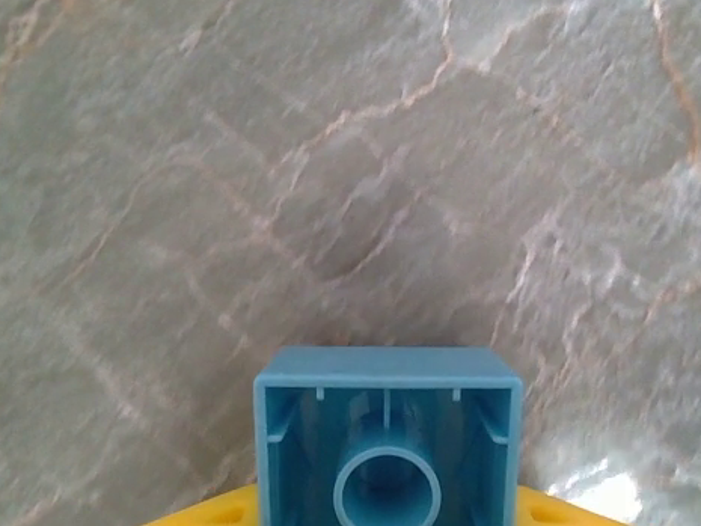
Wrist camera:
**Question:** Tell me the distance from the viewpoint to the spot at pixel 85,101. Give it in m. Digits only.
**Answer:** 0.095

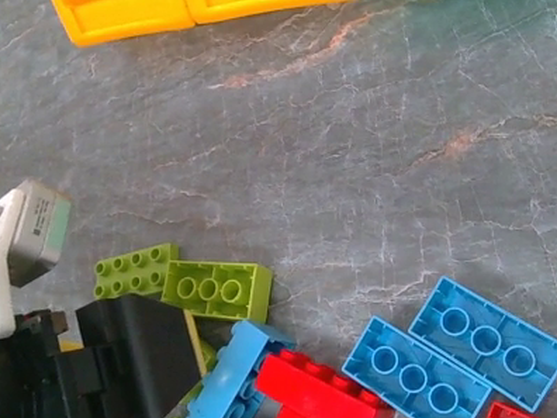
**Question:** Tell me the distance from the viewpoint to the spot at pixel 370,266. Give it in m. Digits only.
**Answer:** 0.298

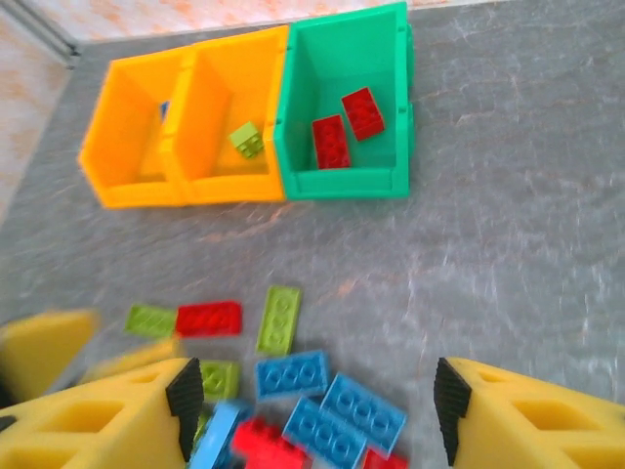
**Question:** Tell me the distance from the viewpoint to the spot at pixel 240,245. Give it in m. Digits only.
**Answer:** 0.419

